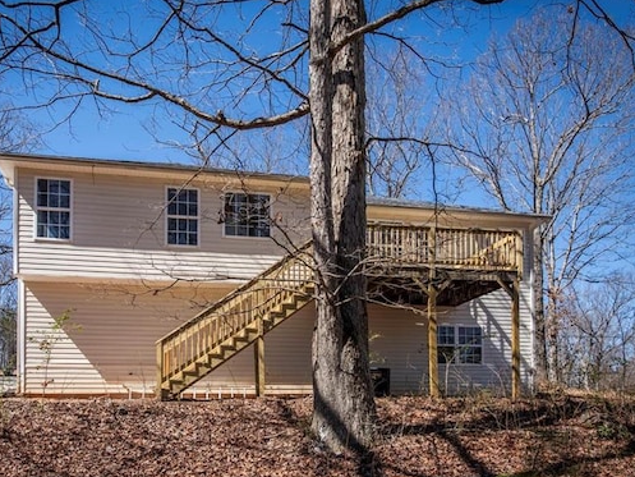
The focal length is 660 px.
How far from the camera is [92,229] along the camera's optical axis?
1491 cm

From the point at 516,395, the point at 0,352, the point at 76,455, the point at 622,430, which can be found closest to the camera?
the point at 76,455

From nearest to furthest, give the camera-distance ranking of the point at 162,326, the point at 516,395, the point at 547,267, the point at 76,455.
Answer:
1. the point at 76,455
2. the point at 516,395
3. the point at 162,326
4. the point at 547,267

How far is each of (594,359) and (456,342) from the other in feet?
17.8

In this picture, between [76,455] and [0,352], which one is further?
[0,352]

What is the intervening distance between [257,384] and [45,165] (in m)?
6.73

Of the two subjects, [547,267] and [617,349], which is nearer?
[617,349]

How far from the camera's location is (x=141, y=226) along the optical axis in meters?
15.4

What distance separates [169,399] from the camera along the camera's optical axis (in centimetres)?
1252

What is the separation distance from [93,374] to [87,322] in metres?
1.17

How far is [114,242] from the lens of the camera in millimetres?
15043

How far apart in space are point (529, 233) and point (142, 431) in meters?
13.2

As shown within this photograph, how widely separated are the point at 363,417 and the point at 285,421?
180cm

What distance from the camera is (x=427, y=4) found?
734 centimetres

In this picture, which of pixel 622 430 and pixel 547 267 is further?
pixel 547 267

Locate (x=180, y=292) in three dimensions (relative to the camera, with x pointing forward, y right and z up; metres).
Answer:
(15.66, -3.28, -1.29)

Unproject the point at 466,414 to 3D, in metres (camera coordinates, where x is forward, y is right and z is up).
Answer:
(10.62, 2.38, -2.82)

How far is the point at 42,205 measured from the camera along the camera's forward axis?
14645 mm

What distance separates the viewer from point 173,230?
15.6m

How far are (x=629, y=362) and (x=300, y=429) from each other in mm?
7116

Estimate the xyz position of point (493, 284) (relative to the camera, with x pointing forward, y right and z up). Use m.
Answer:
(15.77, 4.15, -1.09)

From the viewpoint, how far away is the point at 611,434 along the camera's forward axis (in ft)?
32.0

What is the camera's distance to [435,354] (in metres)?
14.8
